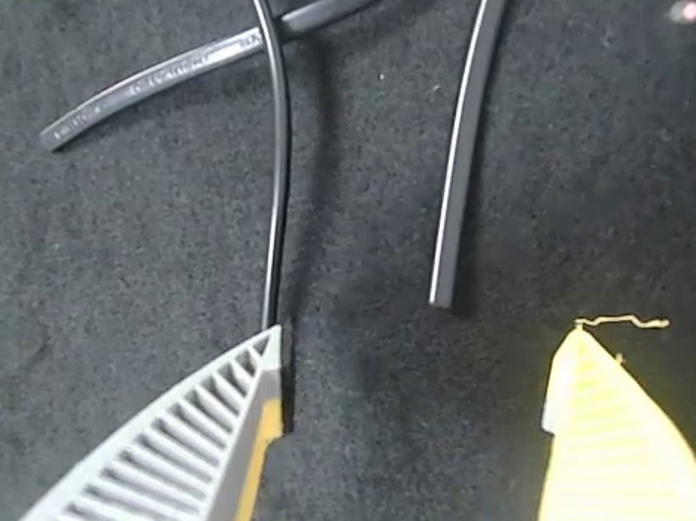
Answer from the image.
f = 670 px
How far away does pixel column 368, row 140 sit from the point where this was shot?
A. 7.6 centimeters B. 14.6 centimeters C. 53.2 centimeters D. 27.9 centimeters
B
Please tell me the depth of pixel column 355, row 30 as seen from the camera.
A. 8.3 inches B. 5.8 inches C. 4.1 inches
B
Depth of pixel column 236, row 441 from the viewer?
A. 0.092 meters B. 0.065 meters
A
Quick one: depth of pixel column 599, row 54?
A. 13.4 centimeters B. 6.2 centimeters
A
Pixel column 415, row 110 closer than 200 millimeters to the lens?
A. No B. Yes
B
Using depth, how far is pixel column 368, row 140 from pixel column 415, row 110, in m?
0.012 meters
